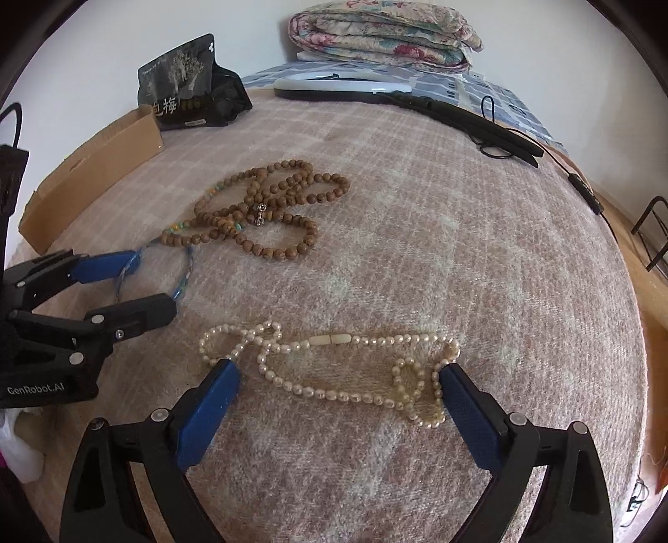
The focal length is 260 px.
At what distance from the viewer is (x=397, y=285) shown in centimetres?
13.0

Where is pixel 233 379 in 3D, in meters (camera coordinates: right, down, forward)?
(-0.044, 0.039, 0.100)

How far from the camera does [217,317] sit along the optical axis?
0.403ft

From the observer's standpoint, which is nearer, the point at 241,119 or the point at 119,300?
the point at 119,300

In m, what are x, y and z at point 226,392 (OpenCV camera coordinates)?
(-0.045, 0.042, 0.092)

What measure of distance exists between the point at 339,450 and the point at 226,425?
5.0 cm

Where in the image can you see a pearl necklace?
[334, 368]

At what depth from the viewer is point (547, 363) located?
0.333ft

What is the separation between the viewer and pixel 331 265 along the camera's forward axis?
13.8 cm

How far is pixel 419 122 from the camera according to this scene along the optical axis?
26.5 cm

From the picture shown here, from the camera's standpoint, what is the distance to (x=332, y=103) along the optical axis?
30.3cm

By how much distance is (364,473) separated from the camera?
8.4 centimetres

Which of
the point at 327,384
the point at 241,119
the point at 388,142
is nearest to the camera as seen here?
the point at 327,384

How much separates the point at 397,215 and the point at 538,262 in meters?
0.108

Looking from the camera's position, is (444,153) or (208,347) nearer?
(208,347)

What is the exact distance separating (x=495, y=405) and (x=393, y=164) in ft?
0.638

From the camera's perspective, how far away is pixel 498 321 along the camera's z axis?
0.117m

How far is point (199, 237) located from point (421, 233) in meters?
0.139
